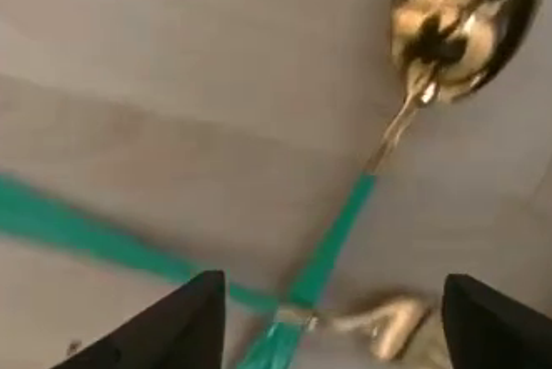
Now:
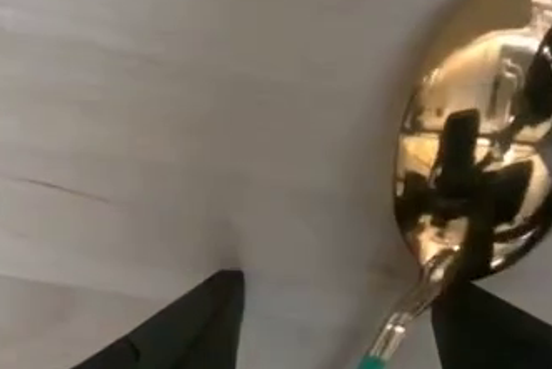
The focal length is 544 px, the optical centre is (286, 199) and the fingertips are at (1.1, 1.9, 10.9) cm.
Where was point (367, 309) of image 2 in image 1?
[361, 141]
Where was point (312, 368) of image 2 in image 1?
[315, 193]
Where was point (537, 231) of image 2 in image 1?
[485, 76]
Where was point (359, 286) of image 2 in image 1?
[353, 122]
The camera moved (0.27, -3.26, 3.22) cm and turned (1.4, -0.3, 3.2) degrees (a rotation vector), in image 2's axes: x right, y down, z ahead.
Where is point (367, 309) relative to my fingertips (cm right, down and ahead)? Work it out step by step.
In image 1: (361, 141)
Lens distortion: small
With the camera's turn undone = (361, 141) rotated by (-1.4, 0.3, -3.2) degrees = (361, 150)
Disparity in y = 150 − 309 = -159 px
Pixels from centre = 150 − 199 = -49 px
Depth = (focal length × move down − pixels from centre × move ahead) ÷ disparity = (544 × (-3.26) − (-49) × 3.22) ÷ (-159) = (-1773.44 − (-157.78)) ÷ (-159) = -1615.66 ÷ (-159) = 10.2 cm
Right of the camera = (x − centre x) × depth ÷ focal length = (367 − 286) × 10.2 ÷ 544 = 1.5 cm
Down from the camera = (y − centre y) × depth ÷ focal length = (309 − 199) × 10.2 ÷ 544 = 2.1 cm
Offset = (right, down, depth) − fingertips = (1.5, 2.1, 10.2) − (1.1, 1.9, 10.9) = (0.4, 0.2, -0.7) cm
Is that point where the fingertips would close? yes
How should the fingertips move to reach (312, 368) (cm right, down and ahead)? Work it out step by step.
In image 1: (315, 193)
Lens distortion: small
With the camera's turn undone = (315, 193) rotated by (-1.4, 0.3, -3.2) degrees = (318, 205)
Disparity in y = 205 − 368 = -163 px
Pixels from centre = 205 − 199 = 6 px
Depth = (focal length × move down − pixels from centre × move ahead) ÷ disparity = (544 × (-3.26) − 6 × 3.22) ÷ (-163) = (-1773.44 − 19.32) ÷ (-163) = -1792.76 ÷ (-163) = 11.0 cm
Right of the camera = (x − centre x) × depth ÷ focal length = (312 − 286) × 11.0 ÷ 544 = 0.5 cm
Down from the camera = (y − centre y) × depth ÷ focal length = (368 − 199) × 11.0 ÷ 544 = 3.4 cm
Offset = (right, down, depth) − fingertips = (0.5, 3.4, 11.0) − (1.1, 1.9, 10.9) = (-0.6, 1.5, 0.1) cm
Is that point where the fingertips would close? maybe
